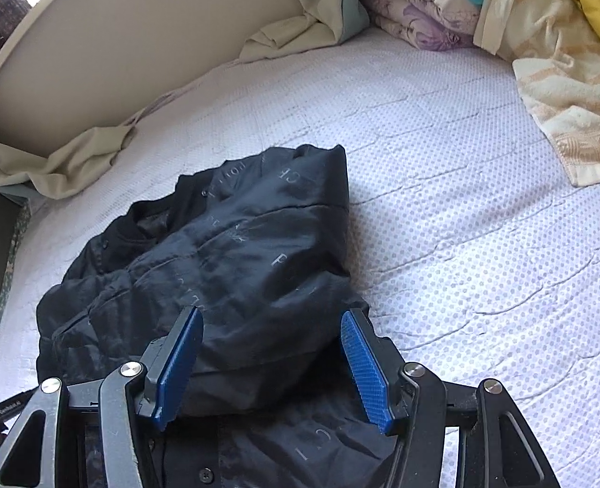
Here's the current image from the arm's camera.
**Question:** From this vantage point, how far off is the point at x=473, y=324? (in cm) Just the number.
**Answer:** 18.7

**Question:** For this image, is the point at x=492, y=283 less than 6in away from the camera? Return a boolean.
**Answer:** false

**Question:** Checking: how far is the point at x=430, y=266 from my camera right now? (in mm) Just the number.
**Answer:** 226

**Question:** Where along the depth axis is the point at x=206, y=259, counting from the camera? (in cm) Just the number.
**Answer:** 20.5

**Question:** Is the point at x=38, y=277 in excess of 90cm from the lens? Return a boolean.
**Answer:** false

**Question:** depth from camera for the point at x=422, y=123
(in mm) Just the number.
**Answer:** 306

